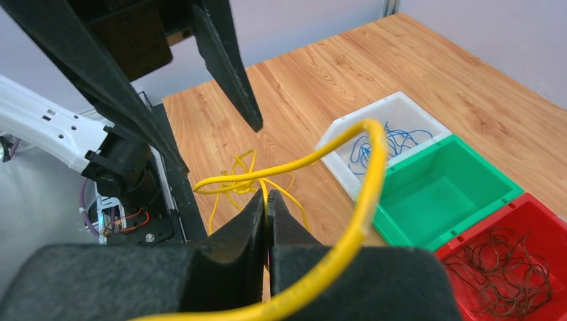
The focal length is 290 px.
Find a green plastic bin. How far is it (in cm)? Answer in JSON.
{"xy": [445, 190], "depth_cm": 47.0}
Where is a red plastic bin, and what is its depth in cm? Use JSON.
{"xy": [524, 217], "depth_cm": 37.9}
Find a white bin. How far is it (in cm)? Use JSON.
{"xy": [416, 130], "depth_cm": 49.3}
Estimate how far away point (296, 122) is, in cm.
59.5
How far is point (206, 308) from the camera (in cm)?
4.1
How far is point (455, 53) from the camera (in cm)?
68.2
